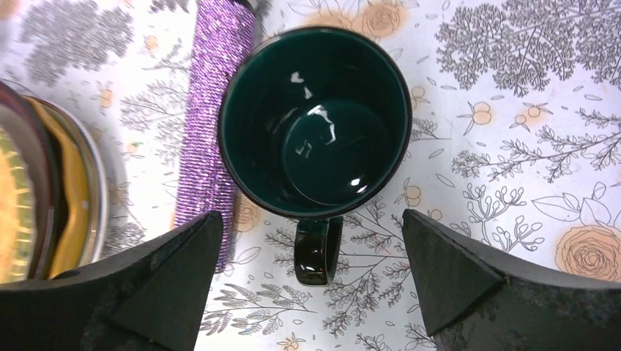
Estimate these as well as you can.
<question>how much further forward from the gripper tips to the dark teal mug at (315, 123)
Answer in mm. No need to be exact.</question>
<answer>Approximately 88 millimetres</answer>
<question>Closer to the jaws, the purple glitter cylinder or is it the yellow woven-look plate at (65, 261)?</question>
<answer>The purple glitter cylinder</answer>
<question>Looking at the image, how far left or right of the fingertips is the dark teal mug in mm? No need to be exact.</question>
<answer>Right by 2 millimetres</answer>
